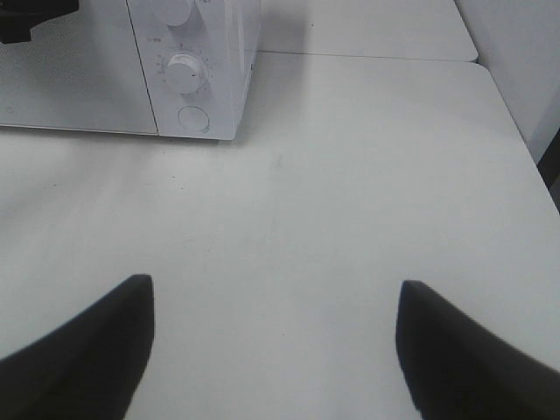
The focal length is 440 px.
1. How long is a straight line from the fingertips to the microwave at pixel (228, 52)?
Estimated at 0.362 m.
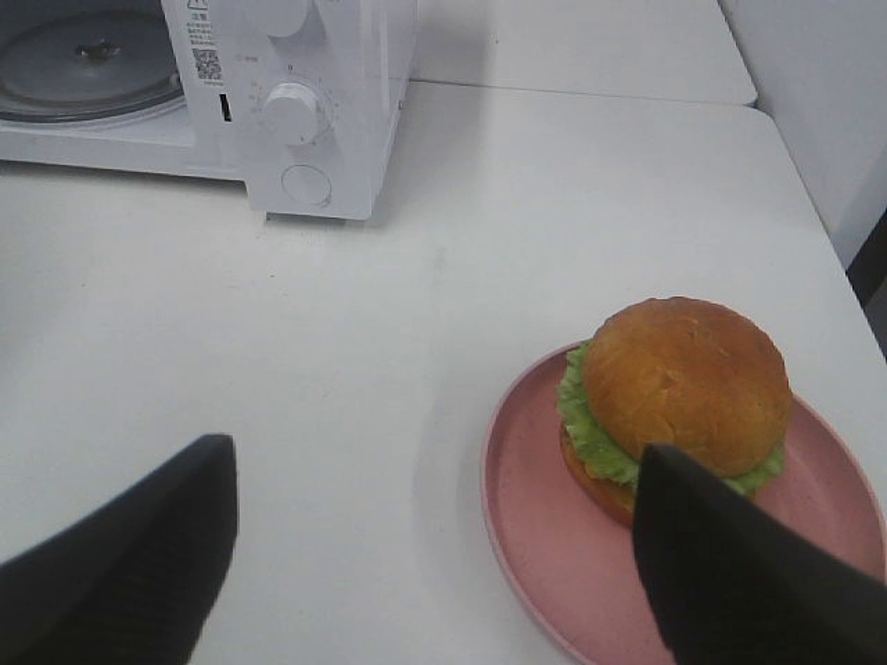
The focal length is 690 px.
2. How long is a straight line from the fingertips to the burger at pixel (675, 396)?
Estimated at 0.216 m.
